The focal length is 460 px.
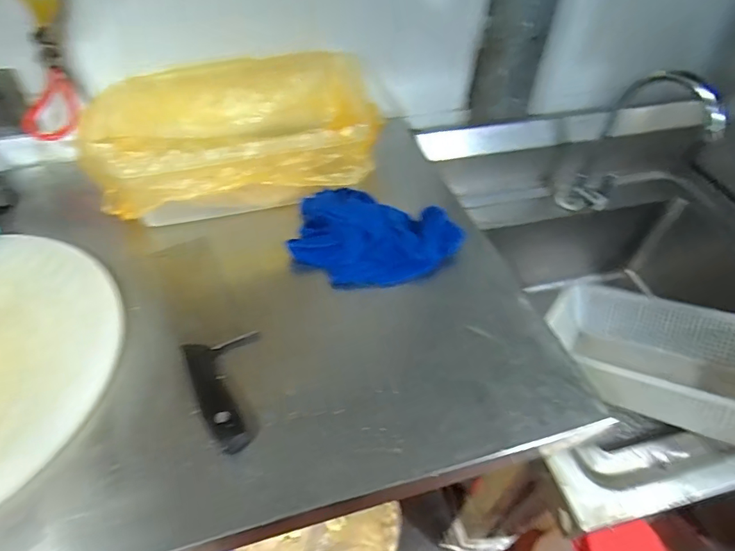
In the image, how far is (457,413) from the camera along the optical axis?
450 millimetres

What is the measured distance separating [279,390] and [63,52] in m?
0.55

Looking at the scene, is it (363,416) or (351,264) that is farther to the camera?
(351,264)

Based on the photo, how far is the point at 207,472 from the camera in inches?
15.69

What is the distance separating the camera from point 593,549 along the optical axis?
0.86 metres

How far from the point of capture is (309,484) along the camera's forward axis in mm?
409

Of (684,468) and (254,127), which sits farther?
(254,127)

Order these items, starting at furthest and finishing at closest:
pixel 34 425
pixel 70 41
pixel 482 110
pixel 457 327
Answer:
pixel 482 110, pixel 70 41, pixel 457 327, pixel 34 425

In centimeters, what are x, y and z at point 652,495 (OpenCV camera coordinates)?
(32.6, 25.3, 54.3)

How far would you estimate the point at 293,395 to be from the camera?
1.448ft

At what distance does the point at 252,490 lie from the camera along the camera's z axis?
398 mm

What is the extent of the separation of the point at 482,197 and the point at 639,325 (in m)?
0.41

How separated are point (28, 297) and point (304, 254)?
0.31 m

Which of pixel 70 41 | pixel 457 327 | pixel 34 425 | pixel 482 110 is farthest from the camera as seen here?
pixel 482 110

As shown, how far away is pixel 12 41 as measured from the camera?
0.58m

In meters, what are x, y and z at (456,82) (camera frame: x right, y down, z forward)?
(0.155, -0.339, 0.814)

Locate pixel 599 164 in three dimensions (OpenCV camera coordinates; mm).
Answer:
(422, -203, 857)

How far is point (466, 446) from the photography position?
423 mm

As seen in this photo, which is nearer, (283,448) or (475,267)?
(283,448)

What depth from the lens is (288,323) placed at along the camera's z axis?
0.50 meters

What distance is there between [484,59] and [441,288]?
1.551ft

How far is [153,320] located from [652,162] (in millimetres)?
985

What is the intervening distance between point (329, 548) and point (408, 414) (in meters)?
0.30
